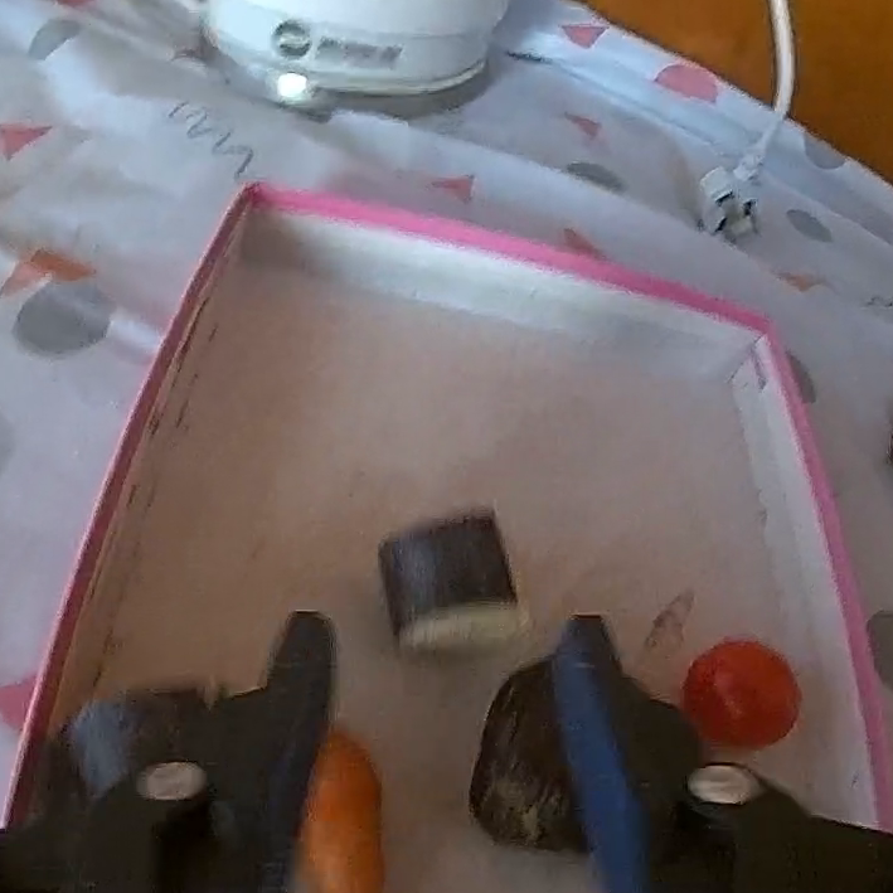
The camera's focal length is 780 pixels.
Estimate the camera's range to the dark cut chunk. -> Approx. 158 mm.
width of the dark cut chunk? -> Approx. 28 mm.
